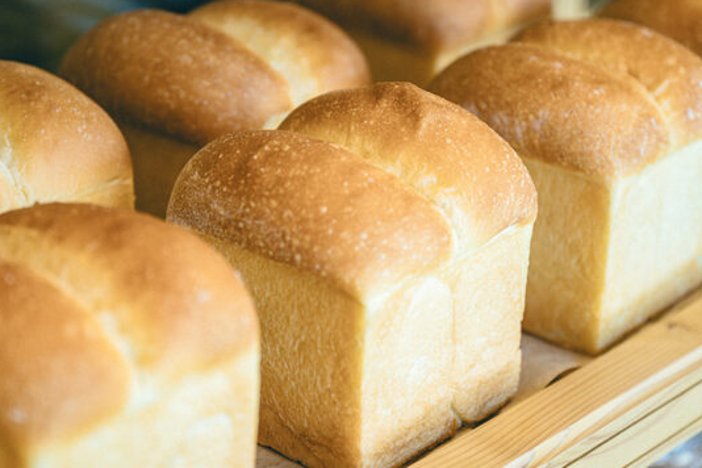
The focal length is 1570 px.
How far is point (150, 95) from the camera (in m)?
0.88
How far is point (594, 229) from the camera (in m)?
0.82
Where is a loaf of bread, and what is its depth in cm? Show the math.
Position in the image: (604, 167)
Edges: (575, 23), (635, 325)
Apparent size = √((635 - 575)² + (325 - 23)²) = 308 px
True size ≈ 16.5 cm
Distance from the camera = focal length · true size / apparent size = 1570 · 16.5 / 308 = 84.1 cm
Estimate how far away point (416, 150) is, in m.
0.73
